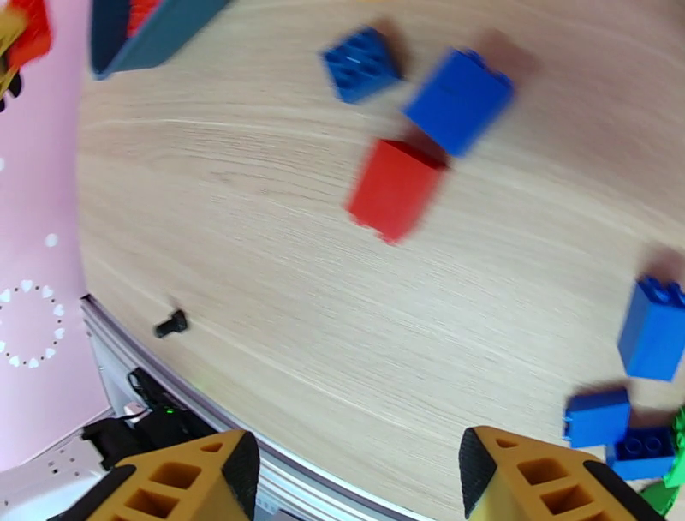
How do the surface at (409, 60) and the surface at (250, 160) compare, which is closer to the camera?
A) the surface at (250, 160) B) the surface at (409, 60)
B

How do the surface at (443, 485) and the surface at (408, 121) compare, which is closer to the camera?
A) the surface at (408, 121) B) the surface at (443, 485)
A

How do the surface at (74, 344) and the surface at (199, 320) compare, which is closer to the camera?
A) the surface at (74, 344) B) the surface at (199, 320)
B

What's the straight distance from the surface at (199, 320) over to the surface at (250, 160)?
A) 0.16 m B) 0.24 m C) 0.11 m D) 0.36 m
A

